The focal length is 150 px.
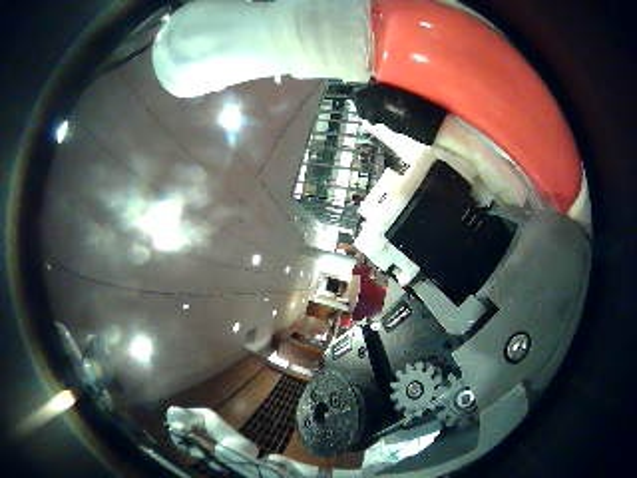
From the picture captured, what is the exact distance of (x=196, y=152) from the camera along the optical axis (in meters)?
1.639

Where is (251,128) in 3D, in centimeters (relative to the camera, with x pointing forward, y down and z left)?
(248.0, -211.7, 127.7)

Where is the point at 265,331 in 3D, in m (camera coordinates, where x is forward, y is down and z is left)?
(4.359, 3.196, 1.668)

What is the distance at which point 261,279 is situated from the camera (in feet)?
12.613

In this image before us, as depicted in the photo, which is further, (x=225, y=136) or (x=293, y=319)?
(x=293, y=319)

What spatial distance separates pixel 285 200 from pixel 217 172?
7.398 ft

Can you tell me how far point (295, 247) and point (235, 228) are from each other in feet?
8.974

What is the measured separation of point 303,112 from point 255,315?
6.231m

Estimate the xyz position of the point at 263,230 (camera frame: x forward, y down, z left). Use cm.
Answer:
(361.2, -12.3, 128.4)

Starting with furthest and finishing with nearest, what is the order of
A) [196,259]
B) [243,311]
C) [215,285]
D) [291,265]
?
[291,265] > [243,311] > [215,285] > [196,259]

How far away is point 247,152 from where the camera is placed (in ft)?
8.498

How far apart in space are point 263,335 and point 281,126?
20.272 ft

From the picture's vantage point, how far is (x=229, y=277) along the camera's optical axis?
2786 mm

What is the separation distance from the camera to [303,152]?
14.936 feet

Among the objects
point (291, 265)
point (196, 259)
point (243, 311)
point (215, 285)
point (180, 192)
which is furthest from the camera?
point (291, 265)

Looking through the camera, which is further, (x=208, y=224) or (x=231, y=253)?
(x=231, y=253)

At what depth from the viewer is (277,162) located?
11.605ft

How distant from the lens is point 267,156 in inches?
124.25

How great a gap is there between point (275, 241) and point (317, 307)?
347.9cm

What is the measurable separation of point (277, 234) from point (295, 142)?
8.994ft

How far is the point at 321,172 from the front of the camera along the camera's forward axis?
5.516 meters

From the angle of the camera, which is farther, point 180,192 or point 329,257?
point 329,257

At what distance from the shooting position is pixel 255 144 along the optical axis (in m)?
2.718
